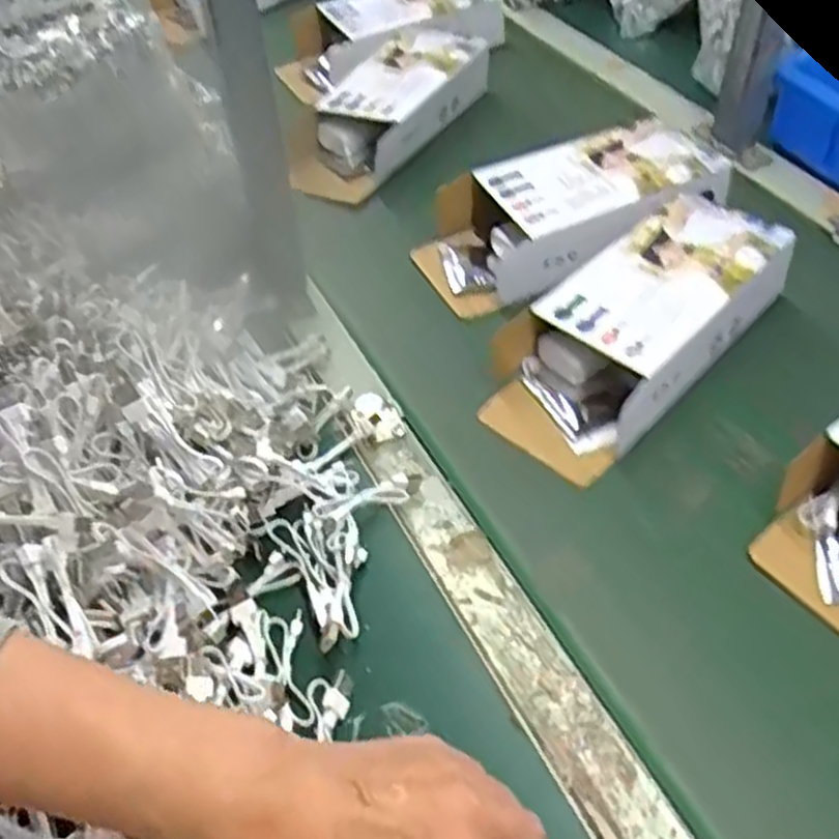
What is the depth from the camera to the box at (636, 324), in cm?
58.5
